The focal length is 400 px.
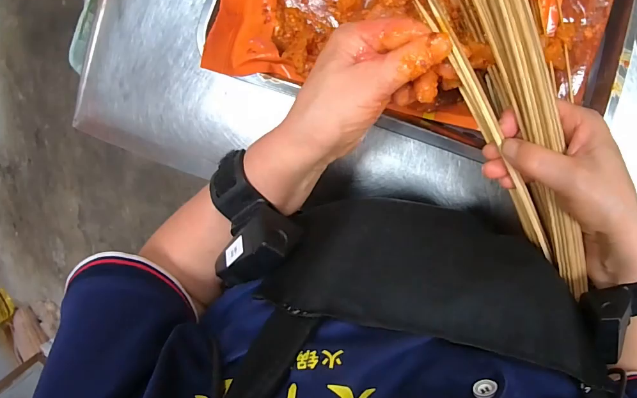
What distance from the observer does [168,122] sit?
408mm

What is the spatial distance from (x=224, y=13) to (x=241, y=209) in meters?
0.175

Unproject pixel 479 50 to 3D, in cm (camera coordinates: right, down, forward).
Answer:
(10.9, -10.2, 24.0)

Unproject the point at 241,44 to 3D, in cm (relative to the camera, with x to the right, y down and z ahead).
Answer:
(-7.4, -13.4, 33.1)

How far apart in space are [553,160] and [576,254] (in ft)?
0.280

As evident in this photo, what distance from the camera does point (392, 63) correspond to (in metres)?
0.223

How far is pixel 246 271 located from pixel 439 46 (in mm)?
185

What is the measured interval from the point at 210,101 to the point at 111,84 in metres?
0.149

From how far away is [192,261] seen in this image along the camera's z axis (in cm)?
28.2

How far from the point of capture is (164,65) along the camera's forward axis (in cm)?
39.7

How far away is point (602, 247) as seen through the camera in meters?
0.224

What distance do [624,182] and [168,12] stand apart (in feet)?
1.498

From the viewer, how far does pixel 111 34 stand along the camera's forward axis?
408 millimetres

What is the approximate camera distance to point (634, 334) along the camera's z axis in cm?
22.6

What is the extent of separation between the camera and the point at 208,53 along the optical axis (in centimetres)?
31.6

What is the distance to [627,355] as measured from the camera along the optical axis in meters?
0.229

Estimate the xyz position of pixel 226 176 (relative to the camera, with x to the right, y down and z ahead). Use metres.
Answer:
(-0.063, -0.014, 0.265)
